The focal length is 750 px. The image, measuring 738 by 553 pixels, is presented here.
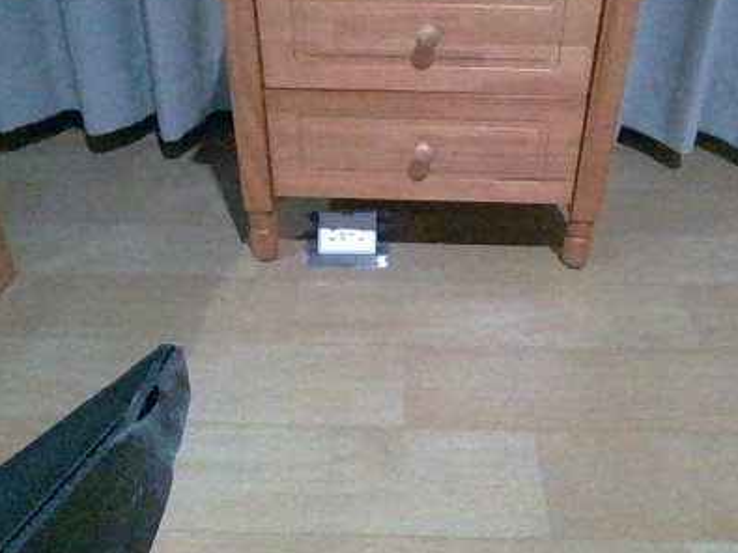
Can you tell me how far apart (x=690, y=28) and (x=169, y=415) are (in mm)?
1088

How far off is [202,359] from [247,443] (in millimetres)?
143

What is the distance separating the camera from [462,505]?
2.292ft

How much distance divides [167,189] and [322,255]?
12.74 inches

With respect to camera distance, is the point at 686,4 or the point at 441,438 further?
the point at 686,4

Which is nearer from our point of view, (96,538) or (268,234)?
(96,538)

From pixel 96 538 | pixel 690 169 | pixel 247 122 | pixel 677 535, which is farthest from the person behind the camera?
pixel 690 169

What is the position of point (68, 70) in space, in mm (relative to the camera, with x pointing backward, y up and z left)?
(-1133, 313, 455)

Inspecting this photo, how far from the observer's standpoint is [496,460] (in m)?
0.741

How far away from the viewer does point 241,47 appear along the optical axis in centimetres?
80.2

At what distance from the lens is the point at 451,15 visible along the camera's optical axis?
0.778 m

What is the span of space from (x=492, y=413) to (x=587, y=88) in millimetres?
372

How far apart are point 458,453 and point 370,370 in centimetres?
15.0

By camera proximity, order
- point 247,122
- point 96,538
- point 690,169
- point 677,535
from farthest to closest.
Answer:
point 690,169
point 247,122
point 677,535
point 96,538

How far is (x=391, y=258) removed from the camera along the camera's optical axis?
1.023 m

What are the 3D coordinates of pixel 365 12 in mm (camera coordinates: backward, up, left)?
(-777, 281, 4)

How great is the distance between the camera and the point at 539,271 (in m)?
1.004

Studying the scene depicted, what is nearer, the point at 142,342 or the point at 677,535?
the point at 677,535

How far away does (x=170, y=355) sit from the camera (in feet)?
0.323

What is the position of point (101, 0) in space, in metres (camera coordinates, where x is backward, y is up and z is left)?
(-1.029, 0.383, 0.371)

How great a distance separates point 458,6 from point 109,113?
60.1cm

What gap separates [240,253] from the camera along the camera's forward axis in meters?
1.047

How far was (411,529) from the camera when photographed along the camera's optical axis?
0.677 meters
